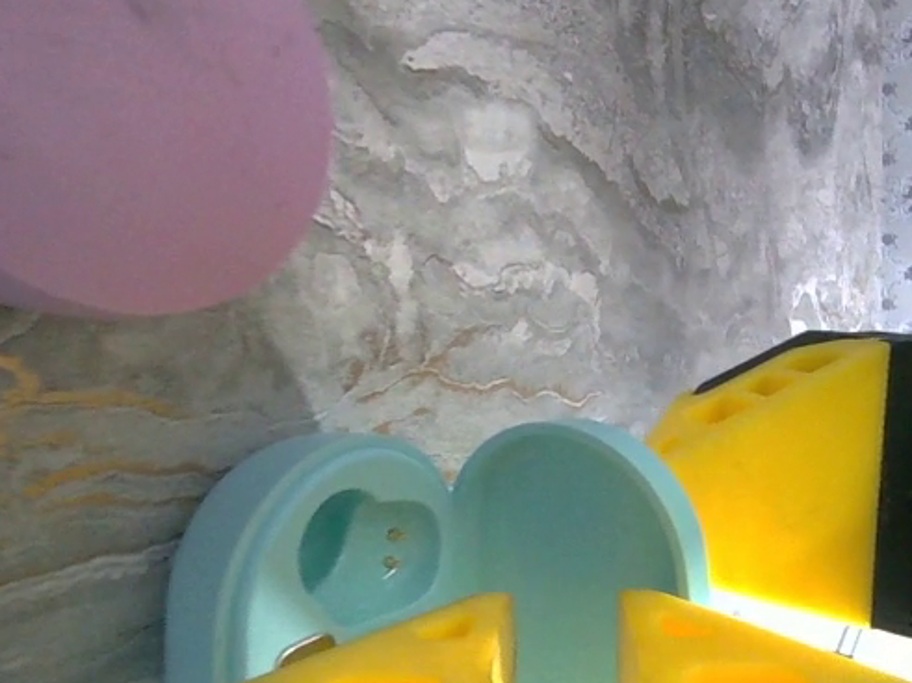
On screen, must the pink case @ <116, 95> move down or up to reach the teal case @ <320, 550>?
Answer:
down
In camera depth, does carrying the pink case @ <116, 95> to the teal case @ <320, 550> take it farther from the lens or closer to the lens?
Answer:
farther
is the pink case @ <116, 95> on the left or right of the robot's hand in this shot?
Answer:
left
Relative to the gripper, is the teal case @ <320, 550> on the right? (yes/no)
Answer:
No
